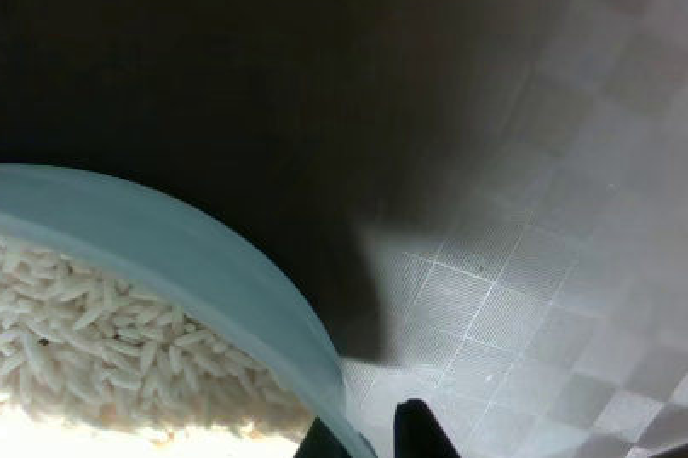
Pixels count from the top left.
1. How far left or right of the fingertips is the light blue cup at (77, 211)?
4.0 centimetres left.
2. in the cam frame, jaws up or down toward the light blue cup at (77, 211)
Up.
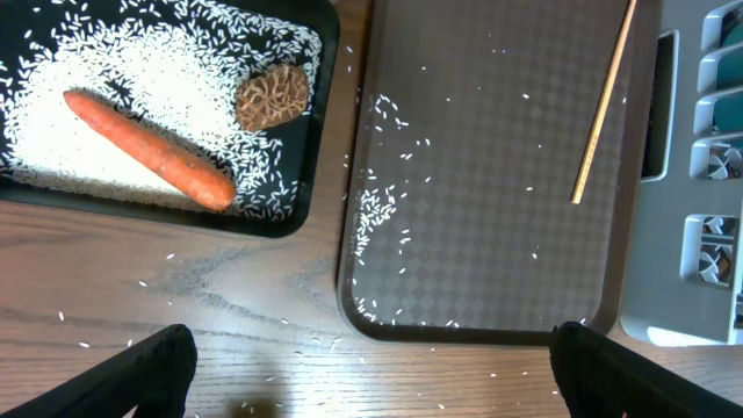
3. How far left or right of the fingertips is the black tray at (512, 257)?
13.6 centimetres right.
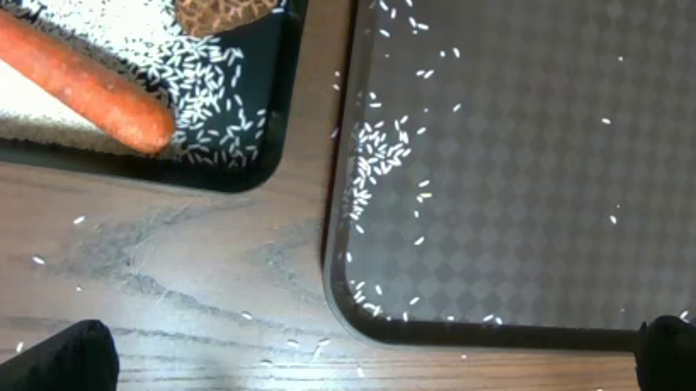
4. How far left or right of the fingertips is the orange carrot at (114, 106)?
13.1 centimetres left.
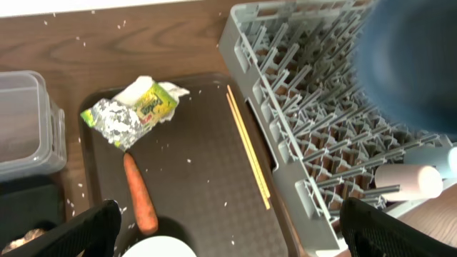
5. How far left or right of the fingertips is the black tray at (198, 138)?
5.9 centimetres left.
